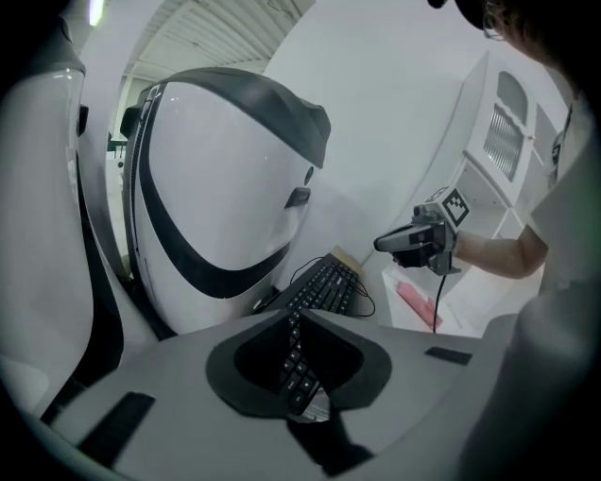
The depth of the spot at (306, 286) is 32.0 centimeters.
Taking the spot at (284, 297) as the reference, the spot at (385, 174) is farther away by 29.6 centimeters.
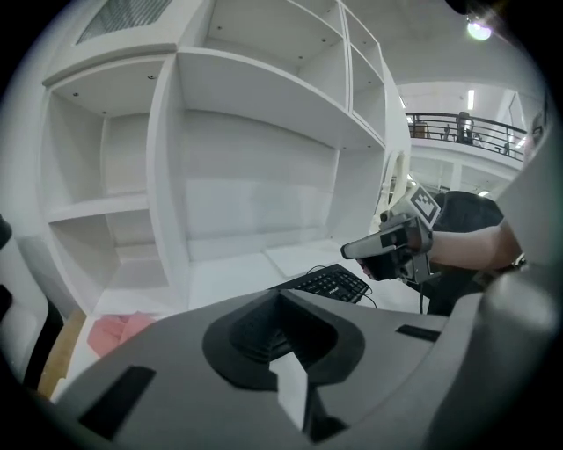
The depth of the spot at (305, 283) is 34.7 centimeters.
